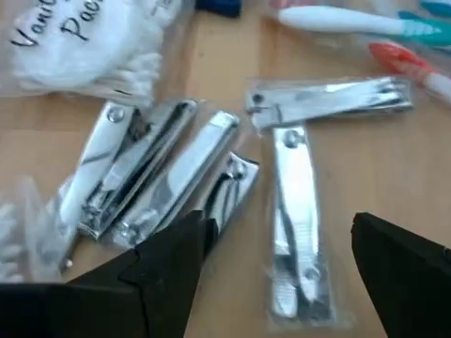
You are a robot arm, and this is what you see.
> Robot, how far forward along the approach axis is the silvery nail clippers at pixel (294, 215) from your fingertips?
around 0.015 m
